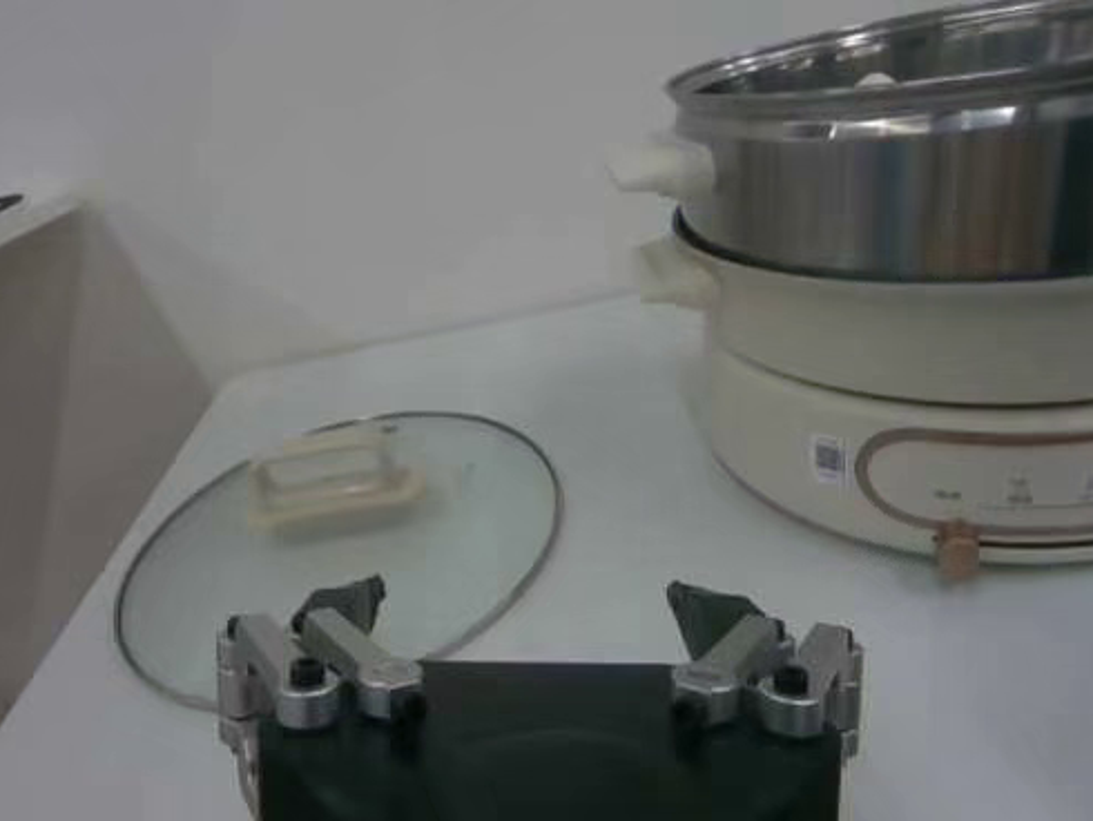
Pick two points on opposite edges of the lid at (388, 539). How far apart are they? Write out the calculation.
Actual size ≈ 28.2 cm
Edge pixels: (117, 603), (561, 499)
Size in pixels = √((561 - 117)² + (603 - 499)²) = 456 px
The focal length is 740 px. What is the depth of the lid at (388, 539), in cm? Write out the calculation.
Distance = focal length × actual size / size in pixels = 740 × 28.2 / 456 = 45.8 cm
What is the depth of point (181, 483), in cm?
57.6
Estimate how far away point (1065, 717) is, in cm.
28.1
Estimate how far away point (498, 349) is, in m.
0.677
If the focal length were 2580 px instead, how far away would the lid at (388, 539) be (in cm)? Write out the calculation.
Distance = focal length × actual size / size in pixels = 2580 × 28.2 / 456 = 159.6 cm
